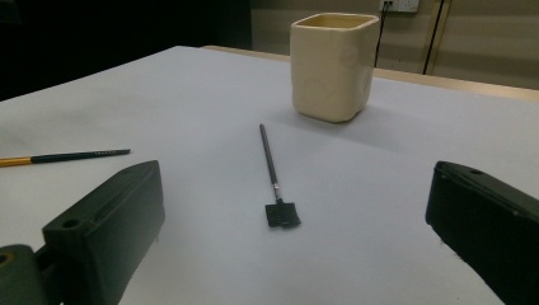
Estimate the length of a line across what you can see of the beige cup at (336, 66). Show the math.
Real span ≈ 9.2 cm
Edge pixels: (291, 64), (371, 69)
Span in pixels = √((371 − 291)² + (69 − 64)²) = 80 px
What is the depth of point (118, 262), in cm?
6.5
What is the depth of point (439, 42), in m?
1.26
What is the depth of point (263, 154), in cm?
29.4
